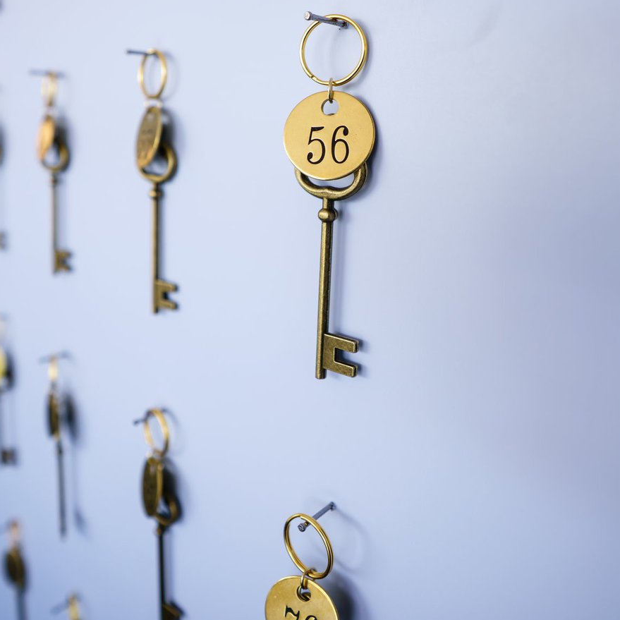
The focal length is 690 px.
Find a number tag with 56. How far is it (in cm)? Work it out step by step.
Position in the image: (329, 135)
Endpoints: (287, 156), (369, 116)
Apparent span = √((369 - 287)² + (156 - 116)²) = 91 px
Actual span ≈ 2.8 cm
Distance from the camera = focal length × actual span / apparent span = 690 × 2.8 / 91 = 21.2 cm
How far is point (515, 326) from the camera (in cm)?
18.6
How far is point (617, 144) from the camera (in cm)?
16.7
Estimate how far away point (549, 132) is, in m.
0.18
